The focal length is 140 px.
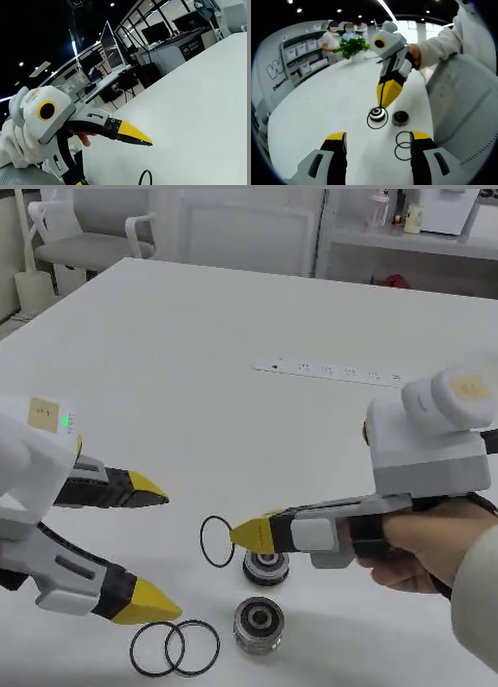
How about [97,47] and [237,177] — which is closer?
[237,177]

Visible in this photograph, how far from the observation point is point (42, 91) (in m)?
0.16

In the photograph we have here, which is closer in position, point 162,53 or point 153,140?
point 153,140

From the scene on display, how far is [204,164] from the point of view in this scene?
157mm

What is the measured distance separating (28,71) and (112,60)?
168.65 inches

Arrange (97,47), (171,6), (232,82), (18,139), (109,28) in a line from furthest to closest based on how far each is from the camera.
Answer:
1. (97,47)
2. (171,6)
3. (109,28)
4. (232,82)
5. (18,139)

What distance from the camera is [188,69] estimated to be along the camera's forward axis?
0.54 m

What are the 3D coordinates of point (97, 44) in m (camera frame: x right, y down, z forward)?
(-0.940, -1.743, 4.872)

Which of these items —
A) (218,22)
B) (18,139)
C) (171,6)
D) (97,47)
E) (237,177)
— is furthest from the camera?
(97,47)

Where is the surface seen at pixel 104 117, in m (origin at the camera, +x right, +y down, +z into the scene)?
(-0.027, 0.035, 0.198)

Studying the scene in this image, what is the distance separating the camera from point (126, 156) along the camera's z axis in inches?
10.90

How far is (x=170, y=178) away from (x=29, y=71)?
485.4cm

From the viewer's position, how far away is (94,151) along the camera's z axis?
0.38m

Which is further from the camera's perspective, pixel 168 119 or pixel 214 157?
pixel 168 119

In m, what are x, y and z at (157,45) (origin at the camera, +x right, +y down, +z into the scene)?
(0.530, -0.781, 2.175)

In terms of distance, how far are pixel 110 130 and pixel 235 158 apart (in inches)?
6.97

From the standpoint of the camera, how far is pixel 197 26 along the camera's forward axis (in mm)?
1811

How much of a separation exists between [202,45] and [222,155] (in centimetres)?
199.8

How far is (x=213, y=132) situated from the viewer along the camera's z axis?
0.646ft

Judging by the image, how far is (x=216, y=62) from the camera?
17.70 inches

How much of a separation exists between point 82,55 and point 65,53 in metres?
0.66

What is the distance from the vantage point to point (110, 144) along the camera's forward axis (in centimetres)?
36.4

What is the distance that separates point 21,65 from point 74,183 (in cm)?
438.2
